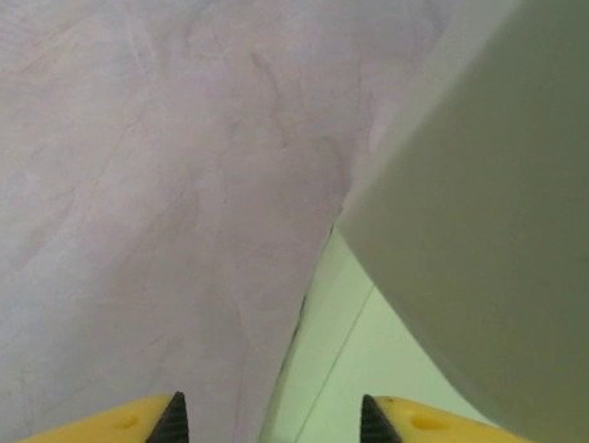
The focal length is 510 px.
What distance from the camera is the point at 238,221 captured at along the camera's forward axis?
0.244 m

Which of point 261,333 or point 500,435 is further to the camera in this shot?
point 261,333

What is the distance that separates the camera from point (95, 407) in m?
0.187

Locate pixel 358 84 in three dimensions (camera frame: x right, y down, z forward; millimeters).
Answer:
(38, -82, 312)

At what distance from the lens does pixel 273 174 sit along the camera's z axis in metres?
0.264

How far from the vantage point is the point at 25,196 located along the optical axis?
262 mm

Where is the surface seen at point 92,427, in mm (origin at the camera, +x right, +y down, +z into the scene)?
(-31, 31, 75)

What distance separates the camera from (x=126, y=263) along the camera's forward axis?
231 millimetres

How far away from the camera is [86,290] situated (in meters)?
0.222

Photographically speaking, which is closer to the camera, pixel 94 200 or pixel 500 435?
pixel 500 435

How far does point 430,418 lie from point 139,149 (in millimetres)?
240

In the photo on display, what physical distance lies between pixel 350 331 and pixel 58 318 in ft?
0.405

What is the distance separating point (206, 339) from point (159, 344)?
0.063ft

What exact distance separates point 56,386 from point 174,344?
0.156 ft

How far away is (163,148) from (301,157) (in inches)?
3.01

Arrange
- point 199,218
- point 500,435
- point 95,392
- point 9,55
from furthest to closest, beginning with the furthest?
point 9,55, point 199,218, point 95,392, point 500,435

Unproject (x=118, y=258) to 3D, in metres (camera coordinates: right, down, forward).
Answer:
(-0.081, 0.017, 0.233)

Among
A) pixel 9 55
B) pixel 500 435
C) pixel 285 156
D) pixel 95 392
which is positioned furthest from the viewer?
pixel 9 55

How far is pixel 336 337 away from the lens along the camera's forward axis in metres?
0.204

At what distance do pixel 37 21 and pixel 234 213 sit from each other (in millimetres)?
263

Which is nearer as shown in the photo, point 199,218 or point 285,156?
point 199,218

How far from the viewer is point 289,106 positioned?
300 millimetres

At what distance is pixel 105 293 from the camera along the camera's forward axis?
220mm
